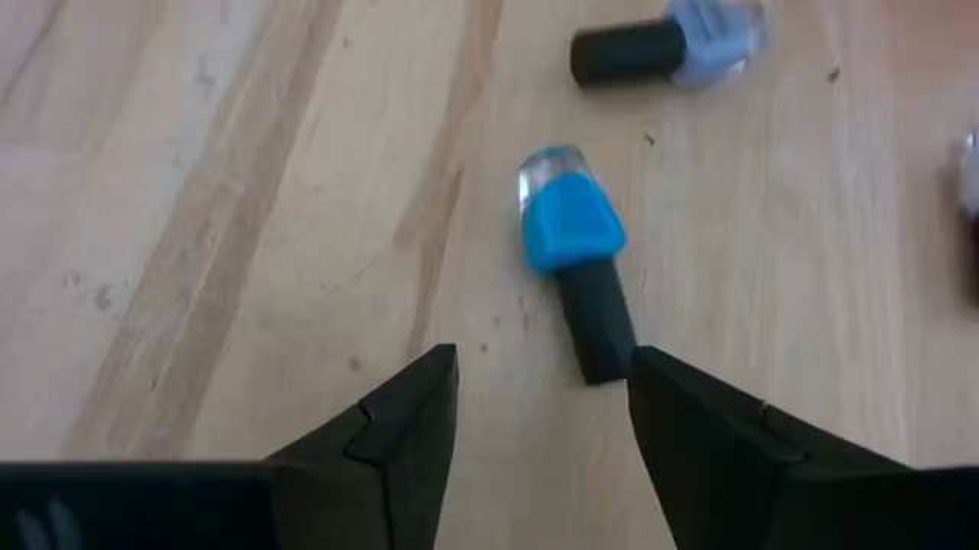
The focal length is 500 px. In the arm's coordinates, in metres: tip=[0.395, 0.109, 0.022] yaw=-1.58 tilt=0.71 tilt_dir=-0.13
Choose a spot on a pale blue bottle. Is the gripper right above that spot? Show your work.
Pale blue bottle: at (672, 45)
Spot straight below the gripper: (525, 375)
Gap right in the picture: about 0.044 m
Gap up in the picture: about 0.094 m
Picture right, in the arm's axes = (cos(yaw), sin(yaw)) = (cos(-1.58), sin(-1.58)) = (-0.009, -1.000)
Picture up, in the arm's axes = (-sin(yaw), cos(yaw)) = (1.000, -0.009)
Move = gap right * picture right + gap up * picture up = 0.044 * (-0.009, -1.000) + 0.094 * (1.000, -0.009) = (0.094, -0.045) m
Target = tip + move = (0.395, 0.109) + (0.094, -0.045) = (0.489, 0.064) m
Length of the move = sqrt(0.094^2 + (-0.045)^2) = 0.104 m
Lined up (within 0.02 m)? 0.104 >= 0.02, so no
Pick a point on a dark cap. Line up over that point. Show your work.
Dark cap: at (595, 330)
Spot straight below the gripper: (525, 375)
Gap right in the picture: about 0.017 m
Gap up in the picture: about 0.009 m
Picture right, in the arm's axes = (cos(yaw), sin(yaw)) = (cos(-1.58), sin(-1.58)) = (-0.009, -1.000)
Picture up, in the arm's axes = (-sin(yaw), cos(yaw)) = (1.000, -0.009)
Move = gap right * picture right + gap up * picture up = 0.017 * (-0.009, -1.000) + 0.009 * (1.000, -0.009) = (0.009, -0.017) m
Target = tip + move = (0.395, 0.109) + (0.009, -0.017) = (0.404, 0.092) m
Length of the move = sqrt(0.009^2 + (-0.017)^2) = 0.019 m
Lined up before the move (within 0.02 m)? 0.019 < 0.02, so yes
